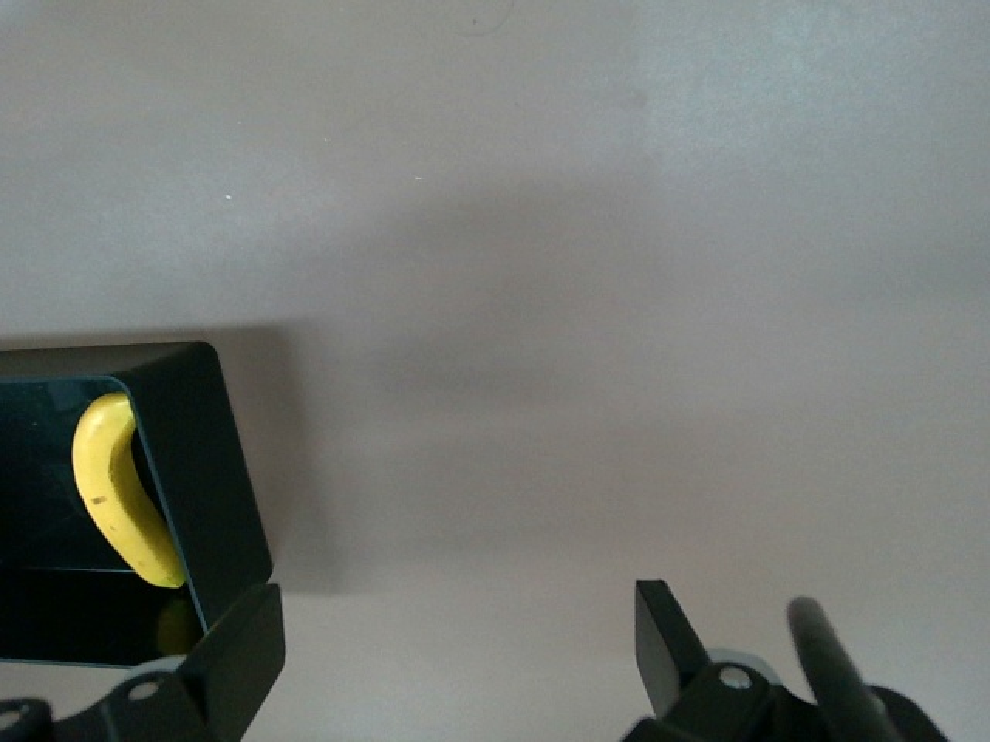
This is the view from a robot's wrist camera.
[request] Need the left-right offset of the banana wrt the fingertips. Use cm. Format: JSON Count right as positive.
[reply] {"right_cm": -27.9}
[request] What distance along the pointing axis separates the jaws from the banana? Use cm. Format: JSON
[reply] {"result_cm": 28.7}
